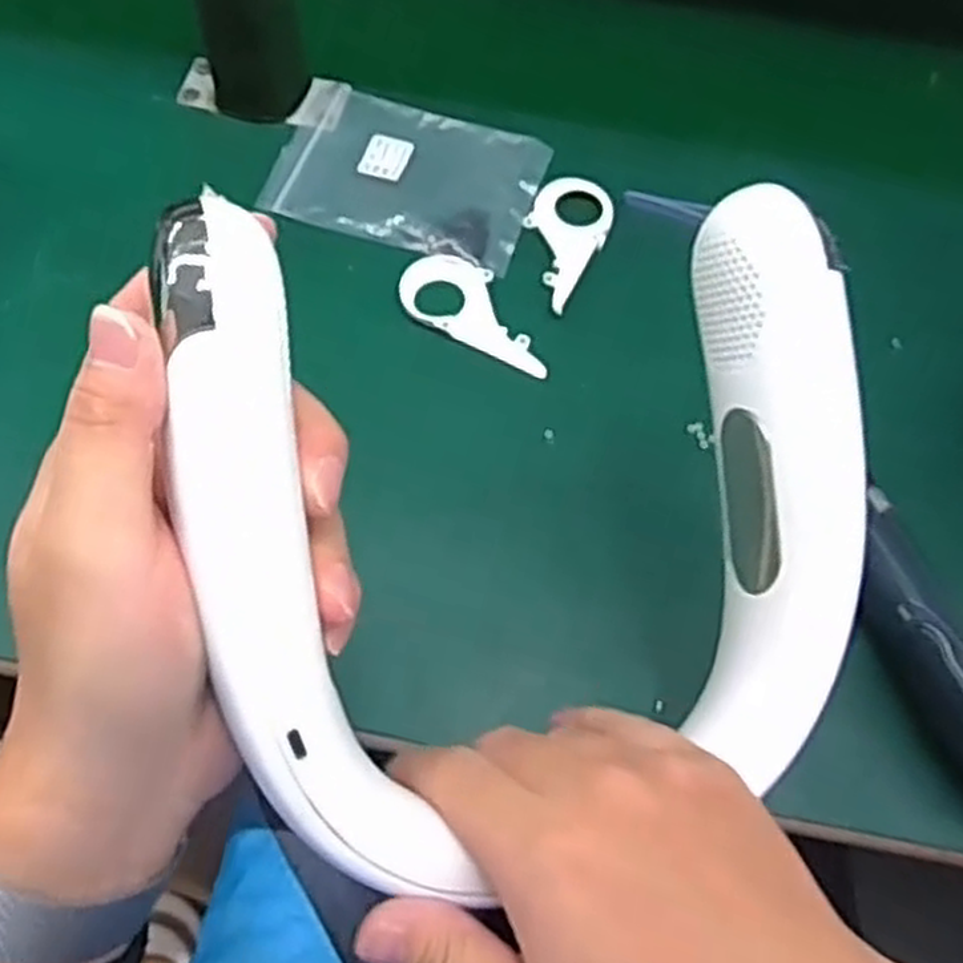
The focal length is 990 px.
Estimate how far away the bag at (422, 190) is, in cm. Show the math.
Opposite edges: (285, 143), (527, 212)
Real size ~ 14.7 cm
Size in the image = sqrt((527 - 285)**2 + (212 - 143)**2) = 252 px
Depth = focal length * real size / size in the image = 990 * 14.7 / 252 = 57.8 cm
